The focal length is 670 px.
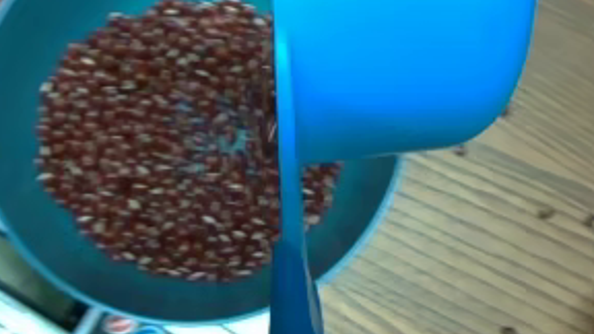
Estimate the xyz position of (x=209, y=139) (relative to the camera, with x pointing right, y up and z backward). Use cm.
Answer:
(-3.9, 1.3, -30.7)

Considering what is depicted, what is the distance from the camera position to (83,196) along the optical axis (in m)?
0.293

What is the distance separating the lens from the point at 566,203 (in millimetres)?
372

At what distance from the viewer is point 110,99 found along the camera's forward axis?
30.3 centimetres

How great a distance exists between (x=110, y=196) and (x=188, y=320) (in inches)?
3.01

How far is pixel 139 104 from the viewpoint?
12.02 inches

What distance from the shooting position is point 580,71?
385 millimetres

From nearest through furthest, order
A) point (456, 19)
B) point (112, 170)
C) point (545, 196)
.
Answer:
point (456, 19) < point (112, 170) < point (545, 196)

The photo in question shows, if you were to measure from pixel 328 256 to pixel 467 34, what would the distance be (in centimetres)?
18.2

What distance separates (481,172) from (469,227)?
0.106 ft

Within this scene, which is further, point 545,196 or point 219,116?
point 545,196

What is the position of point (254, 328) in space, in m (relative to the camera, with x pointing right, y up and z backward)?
(-0.020, -0.078, -0.326)

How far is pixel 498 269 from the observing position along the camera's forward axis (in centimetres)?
36.3

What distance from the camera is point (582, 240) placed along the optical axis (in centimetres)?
36.9

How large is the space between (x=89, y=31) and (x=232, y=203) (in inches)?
3.96

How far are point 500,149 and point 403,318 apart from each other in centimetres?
10.9

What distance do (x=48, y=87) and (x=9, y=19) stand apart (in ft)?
0.136

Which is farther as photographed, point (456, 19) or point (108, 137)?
point (108, 137)

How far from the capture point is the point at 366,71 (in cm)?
10.0

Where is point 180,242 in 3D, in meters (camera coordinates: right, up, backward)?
(-0.051, -0.033, -0.298)

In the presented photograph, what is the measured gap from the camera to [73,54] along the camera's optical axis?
0.988ft

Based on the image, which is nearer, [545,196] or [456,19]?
[456,19]

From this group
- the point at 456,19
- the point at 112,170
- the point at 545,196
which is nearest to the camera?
the point at 456,19
